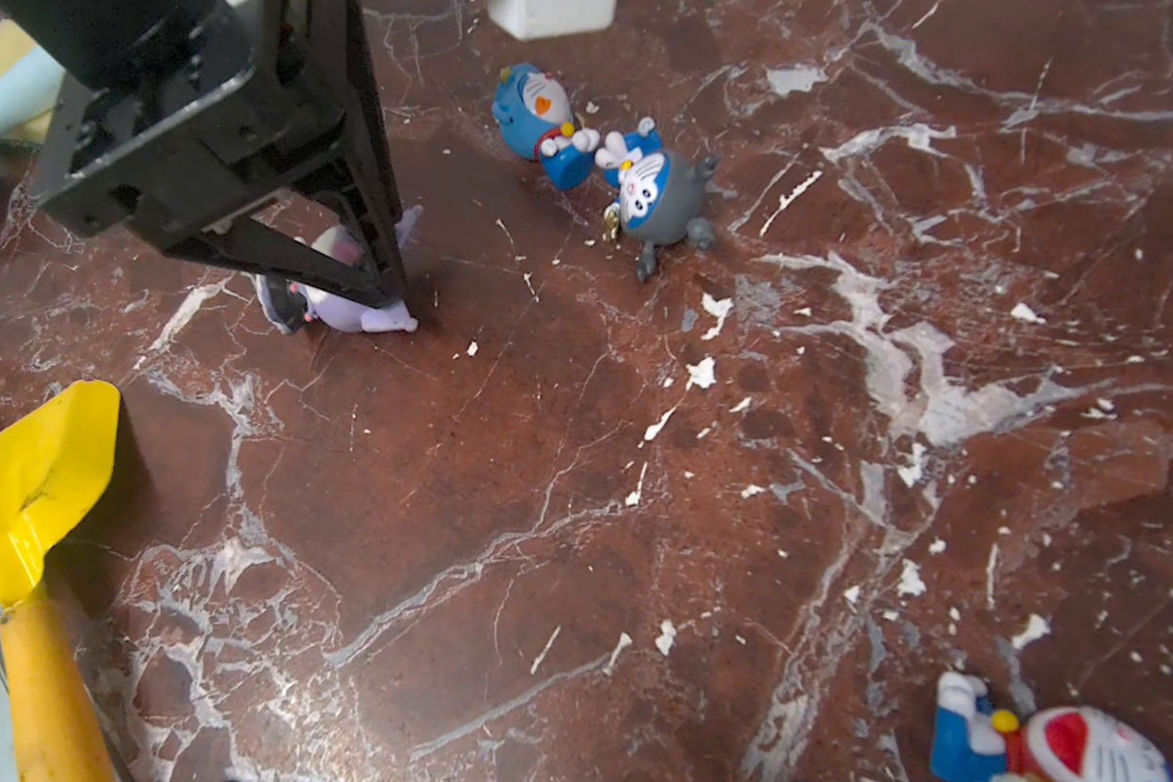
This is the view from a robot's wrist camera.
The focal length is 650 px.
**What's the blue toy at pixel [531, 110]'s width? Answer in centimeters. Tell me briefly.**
The estimated width of the blue toy at pixel [531, 110] is 2.7 cm.

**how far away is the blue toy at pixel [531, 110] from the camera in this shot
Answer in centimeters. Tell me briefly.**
Looking through the camera, the blue toy at pixel [531, 110] is about 24.7 cm away.

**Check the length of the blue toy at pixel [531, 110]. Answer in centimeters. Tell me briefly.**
From one end to the other, the blue toy at pixel [531, 110] is roughly 5.1 cm.

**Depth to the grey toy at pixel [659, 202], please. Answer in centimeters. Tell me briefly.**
The grey toy at pixel [659, 202] has a depth from the camera of 21.7 cm.

